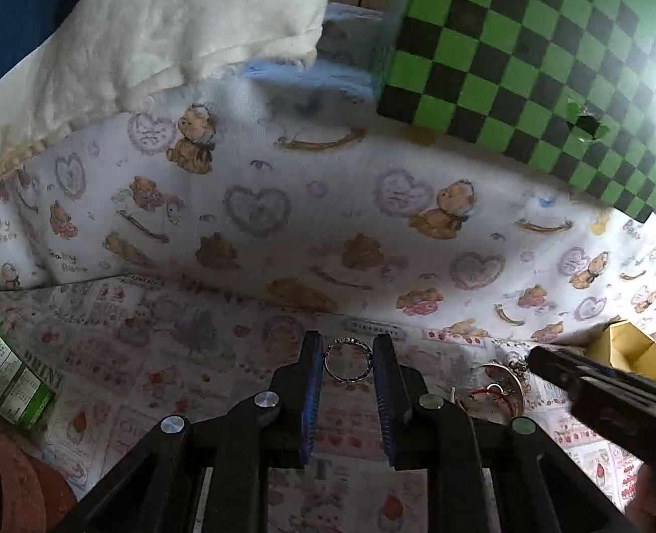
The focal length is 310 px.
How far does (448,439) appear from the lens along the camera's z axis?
62 mm

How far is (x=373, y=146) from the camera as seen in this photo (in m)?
0.13

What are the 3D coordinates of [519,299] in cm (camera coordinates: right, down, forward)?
(13.6, 2.4, 18.9)

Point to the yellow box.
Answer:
(623, 349)

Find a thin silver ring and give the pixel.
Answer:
(346, 340)

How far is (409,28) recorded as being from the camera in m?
0.08

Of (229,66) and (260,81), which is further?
(260,81)

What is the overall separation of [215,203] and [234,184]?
0.058ft

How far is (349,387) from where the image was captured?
168mm

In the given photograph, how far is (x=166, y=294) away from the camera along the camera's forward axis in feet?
0.64

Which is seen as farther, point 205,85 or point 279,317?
point 279,317

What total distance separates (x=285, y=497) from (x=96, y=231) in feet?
0.67

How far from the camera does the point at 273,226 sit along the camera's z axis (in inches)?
6.40

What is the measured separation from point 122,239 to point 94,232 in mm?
25

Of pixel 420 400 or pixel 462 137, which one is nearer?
pixel 420 400

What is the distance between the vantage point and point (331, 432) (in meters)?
0.14

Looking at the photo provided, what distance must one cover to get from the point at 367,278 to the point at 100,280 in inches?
8.01

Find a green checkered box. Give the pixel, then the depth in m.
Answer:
(548, 42), 0.066 m

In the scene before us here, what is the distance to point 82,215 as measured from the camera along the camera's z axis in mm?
161

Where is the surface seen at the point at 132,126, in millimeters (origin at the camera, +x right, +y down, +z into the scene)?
(-102, -71, 124)
